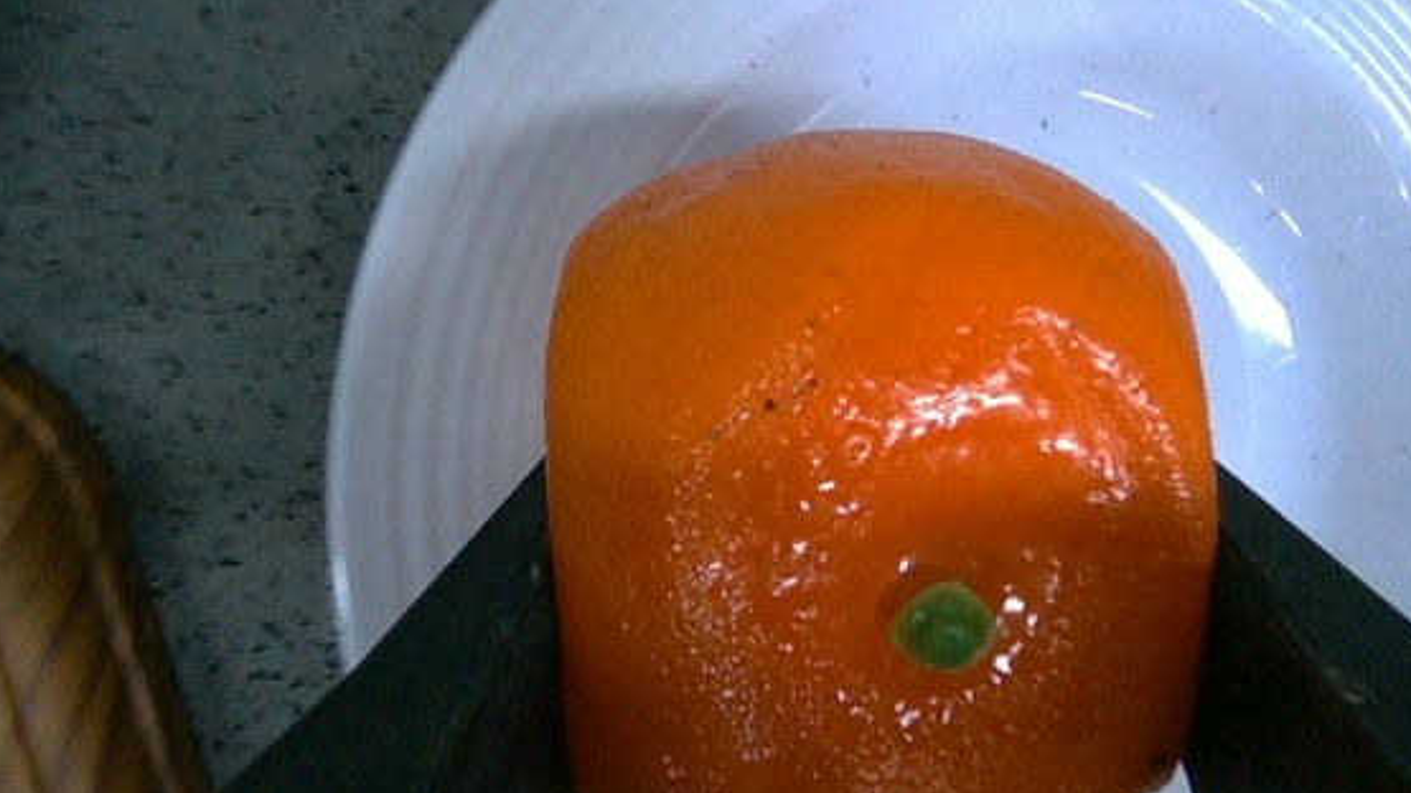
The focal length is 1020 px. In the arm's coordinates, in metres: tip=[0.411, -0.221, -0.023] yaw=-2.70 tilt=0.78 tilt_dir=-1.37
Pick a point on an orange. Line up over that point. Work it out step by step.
Orange: pixel (883, 458)
Where the gripper would land: (874, 455)
Gap right in the image ≈ -0.009 m
Gap up in the image ≈ -0.001 m
Image right, in the arm's axes = (cos(yaw), sin(yaw)) = (cos(-2.70), sin(-2.70)) = (-0.904, -0.427)
Image up, in the arm's axes = (-sin(yaw), cos(yaw)) = (0.427, -0.904)
Move = gap right * image right + gap up * image up = -0.009 * (-0.904, -0.427) + (-0.001) * (0.427, -0.904) = (0.008, 0.005) m
New position = tip + move = (0.411, -0.221) + (0.008, 0.005) = (0.419, -0.216) m
Distance to move = sqrt(0.008^2 + 0.005^2) = 0.009 m
Lined up before the move (within 0.02 m)? 0.009 < 0.02, so yes
